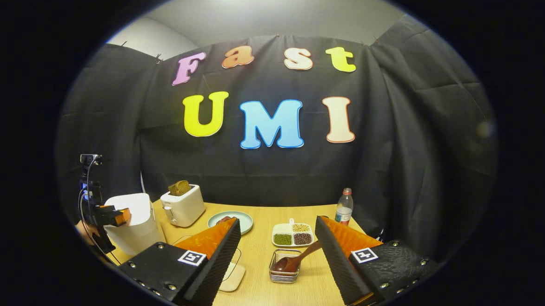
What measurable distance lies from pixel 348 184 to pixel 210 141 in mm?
877

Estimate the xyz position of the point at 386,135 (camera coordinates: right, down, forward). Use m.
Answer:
(0.638, -0.116, 0.655)

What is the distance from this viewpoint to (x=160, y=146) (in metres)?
0.869

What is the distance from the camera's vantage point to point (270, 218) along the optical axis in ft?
2.127

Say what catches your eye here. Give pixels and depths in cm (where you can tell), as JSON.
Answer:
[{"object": "white toaster", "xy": [182, 208], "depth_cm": 49.8}, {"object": "wooden spoon", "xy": [298, 261], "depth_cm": 26.0}, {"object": "wooden table", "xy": [261, 247], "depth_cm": 43.0}, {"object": "clear shallow container", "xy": [285, 276]}, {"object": "bottle", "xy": [343, 206], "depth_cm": 44.3}, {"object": "cooker", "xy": [133, 222]}]

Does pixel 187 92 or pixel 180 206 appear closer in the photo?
pixel 180 206

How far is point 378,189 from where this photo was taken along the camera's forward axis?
654 millimetres

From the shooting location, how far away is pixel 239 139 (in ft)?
2.732

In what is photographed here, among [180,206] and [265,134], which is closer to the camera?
[180,206]

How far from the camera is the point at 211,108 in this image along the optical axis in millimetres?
843

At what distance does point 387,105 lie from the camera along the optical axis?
25.54 inches

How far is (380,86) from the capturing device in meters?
0.673

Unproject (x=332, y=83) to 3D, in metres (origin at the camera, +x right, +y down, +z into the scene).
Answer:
(0.370, -0.493, 0.780)

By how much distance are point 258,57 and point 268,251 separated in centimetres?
120.6

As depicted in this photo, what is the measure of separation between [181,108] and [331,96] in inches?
38.86

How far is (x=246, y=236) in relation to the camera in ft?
1.633

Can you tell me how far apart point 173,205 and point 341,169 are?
870mm
